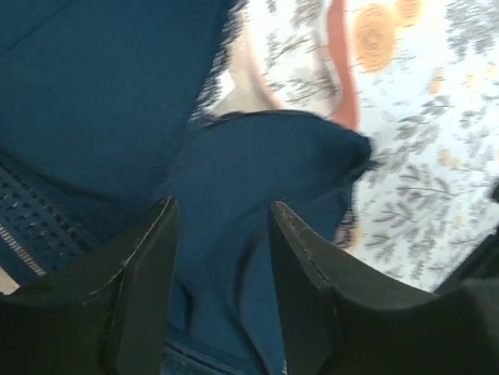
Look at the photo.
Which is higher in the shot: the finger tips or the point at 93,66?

The point at 93,66

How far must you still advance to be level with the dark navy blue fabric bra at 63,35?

2 inches

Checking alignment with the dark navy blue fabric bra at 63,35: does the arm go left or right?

Left

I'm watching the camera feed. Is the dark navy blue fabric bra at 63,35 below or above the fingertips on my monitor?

Above

